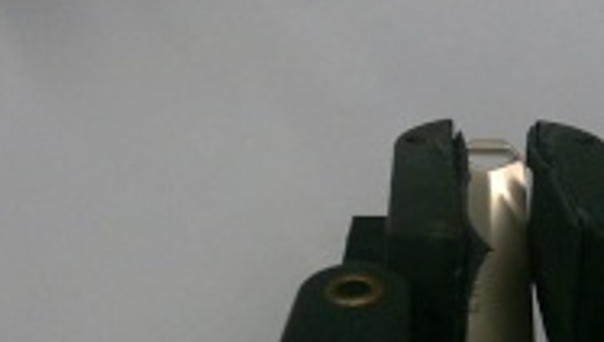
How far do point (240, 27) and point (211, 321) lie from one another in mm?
83

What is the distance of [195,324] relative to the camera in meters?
0.154

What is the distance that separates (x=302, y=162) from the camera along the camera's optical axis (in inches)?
6.68

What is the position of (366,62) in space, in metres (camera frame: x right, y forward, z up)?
(0.017, 0.182, 0.028)

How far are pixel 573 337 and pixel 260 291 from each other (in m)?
0.091

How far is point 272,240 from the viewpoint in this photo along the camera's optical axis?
16.1 cm

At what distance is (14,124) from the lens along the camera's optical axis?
19.5 cm

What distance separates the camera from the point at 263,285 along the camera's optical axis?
0.510 ft

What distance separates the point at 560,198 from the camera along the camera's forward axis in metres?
0.076

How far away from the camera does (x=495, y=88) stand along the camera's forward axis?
169 mm

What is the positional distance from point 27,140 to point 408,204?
5.44 inches

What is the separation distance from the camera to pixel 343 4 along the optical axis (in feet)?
0.635

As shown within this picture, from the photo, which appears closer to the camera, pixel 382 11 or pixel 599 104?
pixel 599 104

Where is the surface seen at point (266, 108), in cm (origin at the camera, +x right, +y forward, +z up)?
(-0.8, 18.0, 1.6)

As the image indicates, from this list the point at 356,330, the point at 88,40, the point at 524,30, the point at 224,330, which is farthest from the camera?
the point at 88,40

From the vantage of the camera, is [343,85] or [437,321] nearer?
[437,321]

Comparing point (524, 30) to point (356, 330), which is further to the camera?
point (524, 30)

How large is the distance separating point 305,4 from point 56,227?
0.085 meters

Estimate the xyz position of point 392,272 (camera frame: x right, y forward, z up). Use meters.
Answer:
(0.009, 0.072, -0.010)

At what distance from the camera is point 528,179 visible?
9.1 cm

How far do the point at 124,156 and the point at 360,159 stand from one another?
0.058 meters

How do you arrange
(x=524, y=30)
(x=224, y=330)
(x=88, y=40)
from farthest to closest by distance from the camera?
(x=88, y=40), (x=524, y=30), (x=224, y=330)
